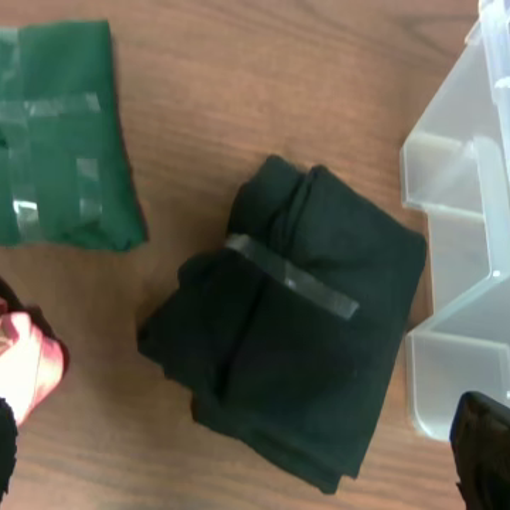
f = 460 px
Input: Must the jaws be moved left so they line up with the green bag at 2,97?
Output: Yes
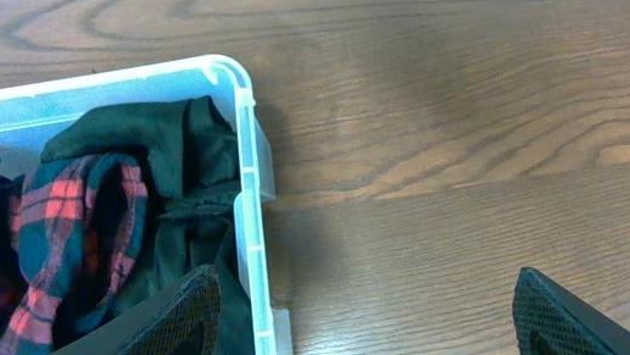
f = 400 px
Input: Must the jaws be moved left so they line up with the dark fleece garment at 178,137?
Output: Yes
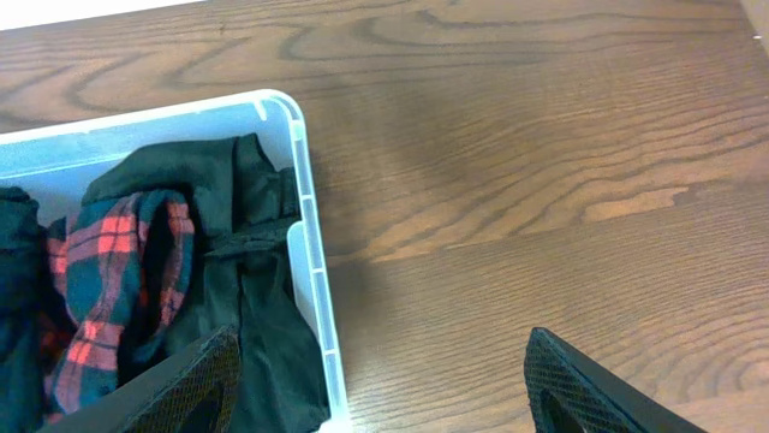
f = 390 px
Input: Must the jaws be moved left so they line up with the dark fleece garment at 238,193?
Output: Yes
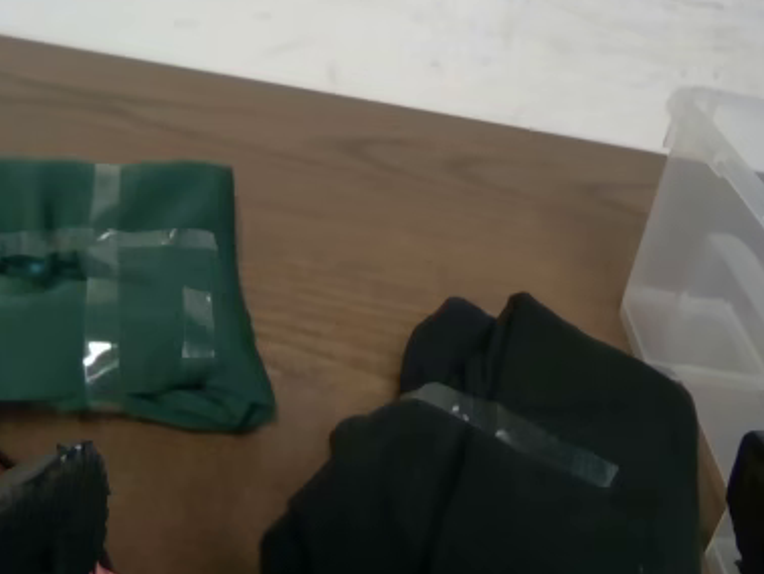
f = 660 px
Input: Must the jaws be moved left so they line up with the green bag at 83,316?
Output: Yes
